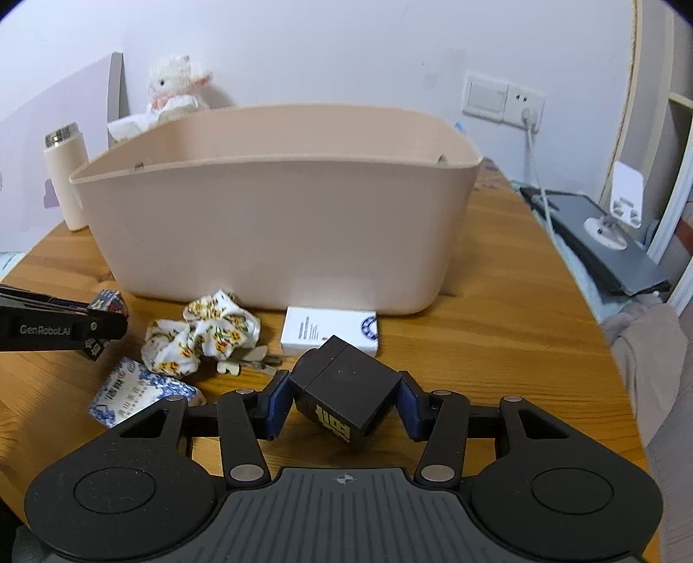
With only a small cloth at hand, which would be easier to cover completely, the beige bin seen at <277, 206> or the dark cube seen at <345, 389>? the dark cube
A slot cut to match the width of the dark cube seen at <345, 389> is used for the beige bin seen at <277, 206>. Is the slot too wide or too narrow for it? too narrow
